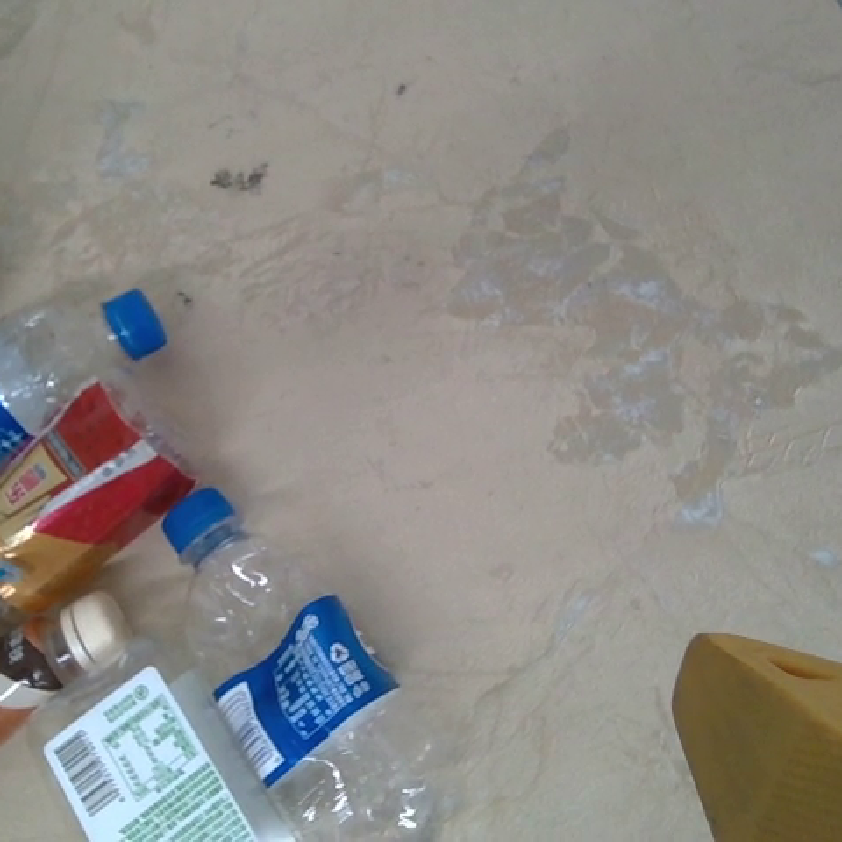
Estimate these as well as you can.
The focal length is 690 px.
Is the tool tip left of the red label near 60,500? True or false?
False
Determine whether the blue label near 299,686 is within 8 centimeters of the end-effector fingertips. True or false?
False
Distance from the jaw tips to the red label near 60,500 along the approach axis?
Estimated 6.2 inches.
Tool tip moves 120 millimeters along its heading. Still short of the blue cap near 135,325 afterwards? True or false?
True
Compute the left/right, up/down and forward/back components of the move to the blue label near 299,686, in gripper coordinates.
It's 0.5 inches left, 4.9 inches down and 4.2 inches forward in the gripper's frame.
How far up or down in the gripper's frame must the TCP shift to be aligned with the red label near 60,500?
The gripper's vertical error to the red label near 60,500, expressed in its own frame, is 3.1 inches down.
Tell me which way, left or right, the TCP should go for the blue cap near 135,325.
The blue cap near 135,325? left.
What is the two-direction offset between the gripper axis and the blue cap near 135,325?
Aligning the claw with the blue cap near 135,325 in the tool frame takes 3.5 inches left and 1.2 inches down.
